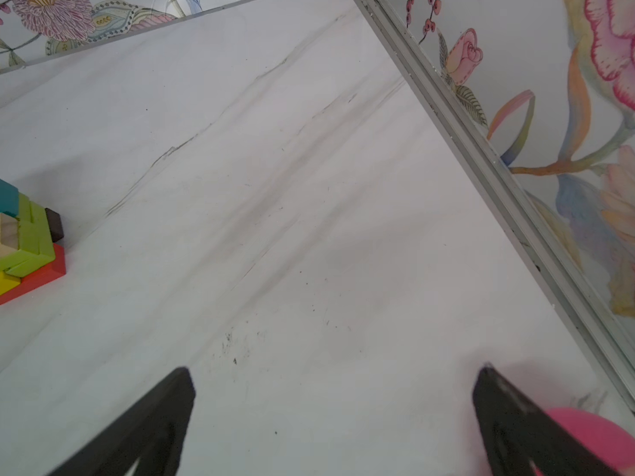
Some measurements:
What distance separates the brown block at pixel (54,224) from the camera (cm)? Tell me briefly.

The brown block at pixel (54,224) has a depth from the camera of 29.8 cm.

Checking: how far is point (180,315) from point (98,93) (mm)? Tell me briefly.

In the real scene, point (180,315) and point (98,93) are separated by 304 mm, point to point.

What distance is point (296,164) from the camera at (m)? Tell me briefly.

The distance from the camera to point (296,164) is 0.309 m.

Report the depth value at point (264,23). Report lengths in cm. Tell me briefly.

Measured from the camera, point (264,23) is 39.6 cm away.

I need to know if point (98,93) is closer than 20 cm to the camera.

No.

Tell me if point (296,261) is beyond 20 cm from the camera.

Yes.

